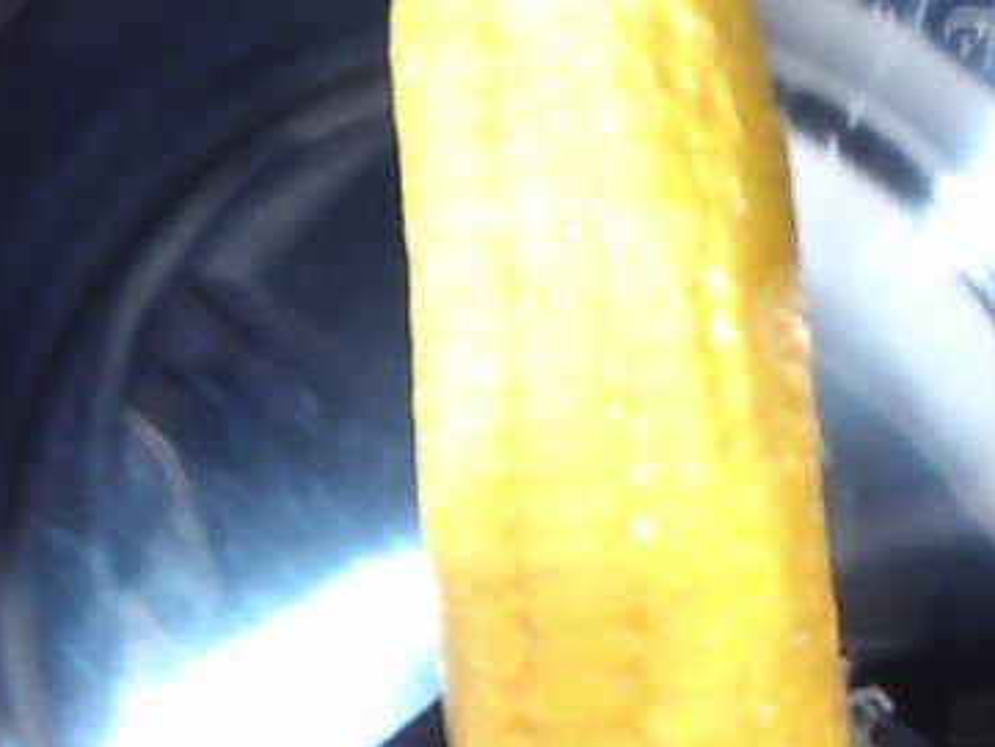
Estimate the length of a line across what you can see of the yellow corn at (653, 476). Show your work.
Physical size ≈ 3.5 cm
Endpoints: (418, 491), (819, 467)
Apparent size = √((819 − 418)² + (491 − 467)²) = 402 px
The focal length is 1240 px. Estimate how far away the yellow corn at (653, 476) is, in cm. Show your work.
Distance from the camera = focal length × physical size / apparent size = 1240 × 3.5 / 402 = 10.8 cm
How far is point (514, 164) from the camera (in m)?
0.104
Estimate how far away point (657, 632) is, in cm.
9.9
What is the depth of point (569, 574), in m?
0.100
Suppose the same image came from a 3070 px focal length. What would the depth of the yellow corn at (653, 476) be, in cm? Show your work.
Distance from the camera = focal length × physical size / apparent size = 3070 × 3.5 / 402 = 26.7 cm
